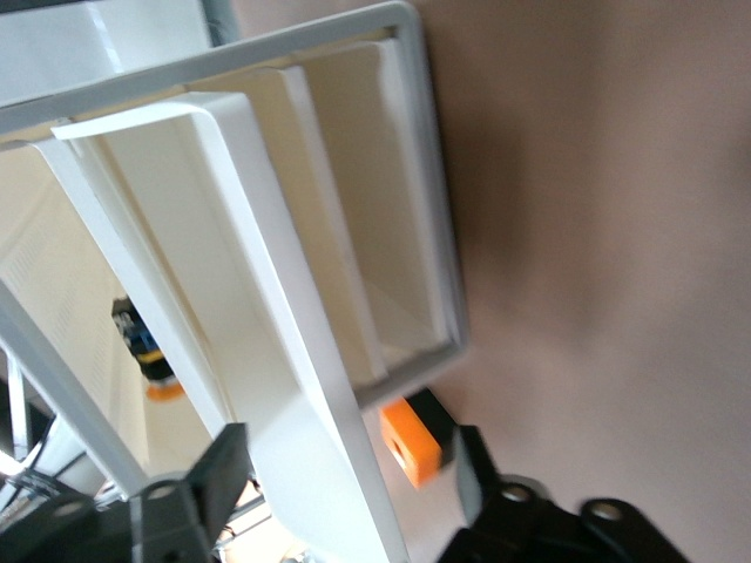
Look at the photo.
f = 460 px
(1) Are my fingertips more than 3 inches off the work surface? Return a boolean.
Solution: true
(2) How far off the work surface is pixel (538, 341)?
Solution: 0.0 inches
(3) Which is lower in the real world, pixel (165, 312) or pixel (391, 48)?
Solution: pixel (391, 48)
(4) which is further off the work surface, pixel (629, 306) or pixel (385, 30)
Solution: pixel (385, 30)
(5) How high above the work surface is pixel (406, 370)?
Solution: 2.4 inches
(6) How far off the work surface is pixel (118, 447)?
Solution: 10.7 inches
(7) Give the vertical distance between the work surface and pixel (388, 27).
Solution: 1.0 inches
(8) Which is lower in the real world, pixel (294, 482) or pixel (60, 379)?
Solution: pixel (294, 482)
